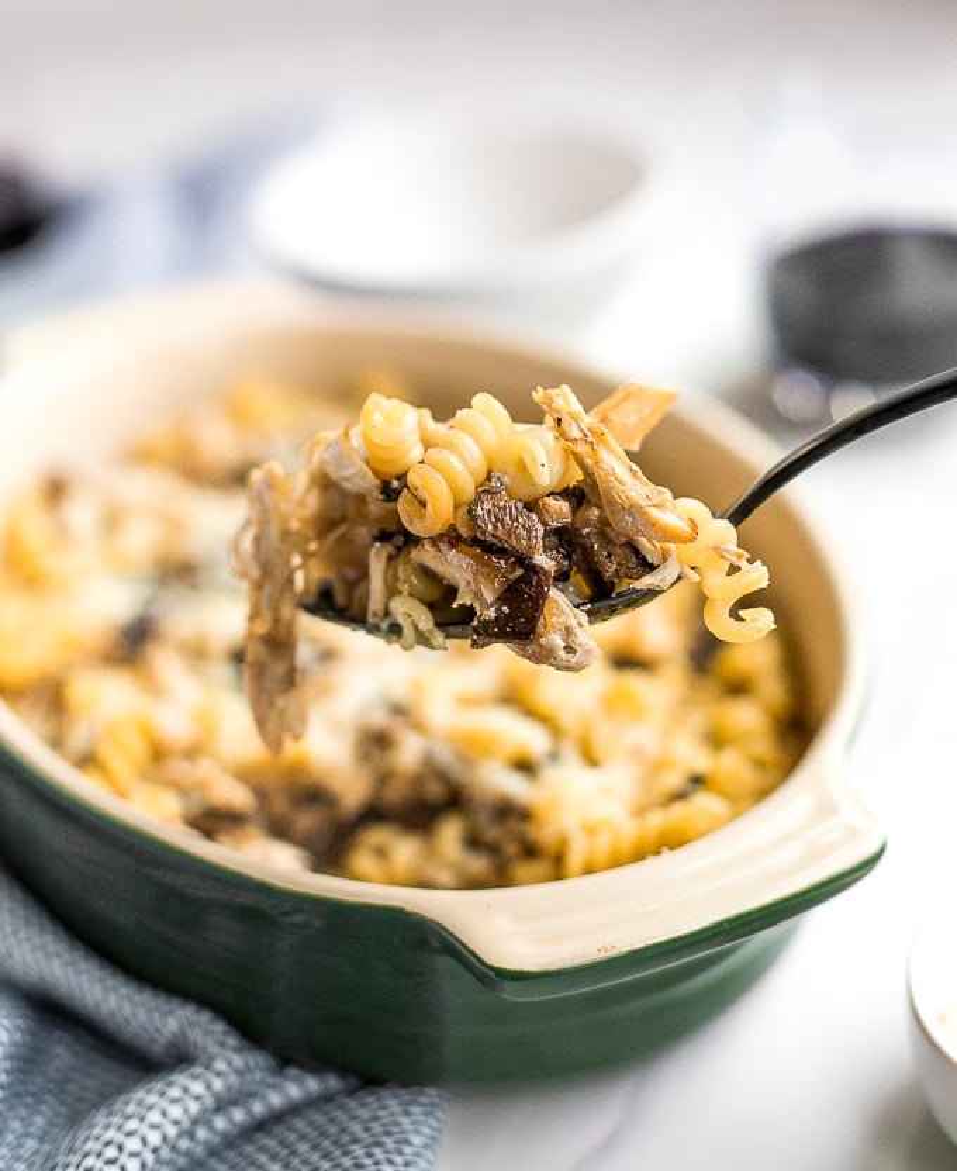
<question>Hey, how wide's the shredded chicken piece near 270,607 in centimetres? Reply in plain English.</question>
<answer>It's about 1.0 cm across.</answer>
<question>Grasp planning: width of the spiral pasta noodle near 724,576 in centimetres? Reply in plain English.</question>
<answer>Maybe 1.2 cm.</answer>
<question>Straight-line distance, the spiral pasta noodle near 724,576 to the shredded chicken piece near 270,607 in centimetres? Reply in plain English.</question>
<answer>Roughly 10.5 cm in a straight line.</answer>
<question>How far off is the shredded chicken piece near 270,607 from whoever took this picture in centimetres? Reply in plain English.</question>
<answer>That's 46.6 cm.</answer>
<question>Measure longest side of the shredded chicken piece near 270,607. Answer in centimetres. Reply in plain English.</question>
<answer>Best guess, 6.1 cm.</answer>
